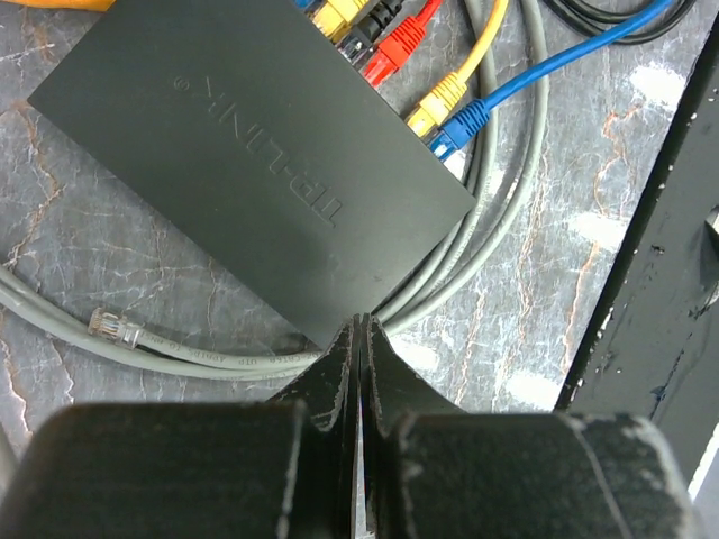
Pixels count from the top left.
Question: Depth to the blue plug at [457, 126], please.
Answer: Looks like 20.2 cm.

Question: Can you tell if the yellow plug at [438, 101] is more than 10 cm away from the camera?
Answer: Yes.

Question: The red plug is how far from the camera?
Answer: The depth is 19.2 cm.

Question: Work out how far the switch at [258, 168] is from pixel [626, 319].
Answer: Straight line: 23.4 cm.

